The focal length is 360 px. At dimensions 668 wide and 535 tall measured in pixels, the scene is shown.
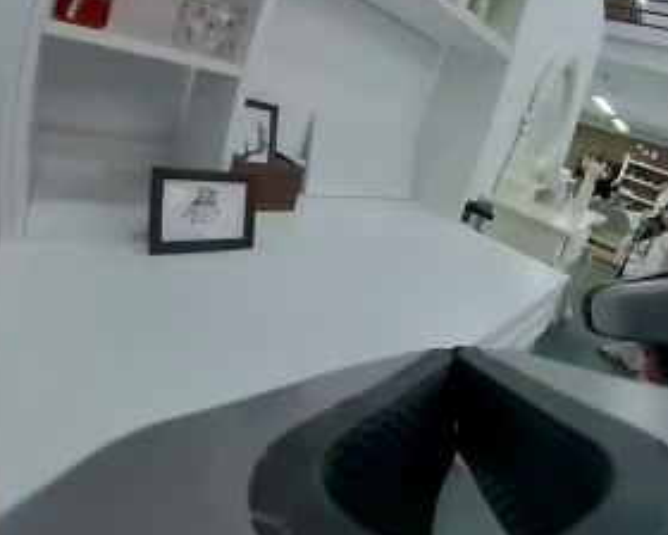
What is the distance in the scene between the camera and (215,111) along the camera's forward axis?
0.538 meters

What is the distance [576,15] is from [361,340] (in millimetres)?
2077

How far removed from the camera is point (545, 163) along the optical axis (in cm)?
183.2

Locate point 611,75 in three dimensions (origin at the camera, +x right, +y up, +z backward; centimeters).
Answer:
(351.4, 236.4, -323.5)

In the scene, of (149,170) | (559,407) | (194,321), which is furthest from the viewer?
(149,170)

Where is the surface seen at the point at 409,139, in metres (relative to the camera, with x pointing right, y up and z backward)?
(0.222, 0.390, -1.049)

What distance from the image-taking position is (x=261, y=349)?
0.400 m

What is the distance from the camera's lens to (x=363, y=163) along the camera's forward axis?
0.970 m

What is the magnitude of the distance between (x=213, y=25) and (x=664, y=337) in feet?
1.817

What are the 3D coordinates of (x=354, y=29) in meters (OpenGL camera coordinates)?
(0.021, 0.572, -0.763)

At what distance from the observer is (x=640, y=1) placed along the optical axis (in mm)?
2499

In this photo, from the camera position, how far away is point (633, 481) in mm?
44

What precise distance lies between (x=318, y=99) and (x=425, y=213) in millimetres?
447

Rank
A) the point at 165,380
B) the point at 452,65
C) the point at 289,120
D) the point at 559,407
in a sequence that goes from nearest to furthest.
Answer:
the point at 559,407 < the point at 165,380 < the point at 289,120 < the point at 452,65

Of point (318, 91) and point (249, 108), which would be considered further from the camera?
point (318, 91)

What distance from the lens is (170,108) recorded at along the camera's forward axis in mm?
663

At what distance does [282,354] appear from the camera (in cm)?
40.0

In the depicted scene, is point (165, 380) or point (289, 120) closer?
point (165, 380)

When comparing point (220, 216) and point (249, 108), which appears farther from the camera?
point (249, 108)

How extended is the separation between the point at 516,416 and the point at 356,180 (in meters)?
0.931

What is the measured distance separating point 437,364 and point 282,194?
26.16 inches

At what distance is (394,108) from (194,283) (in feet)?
2.523

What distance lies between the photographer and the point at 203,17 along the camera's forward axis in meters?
0.411
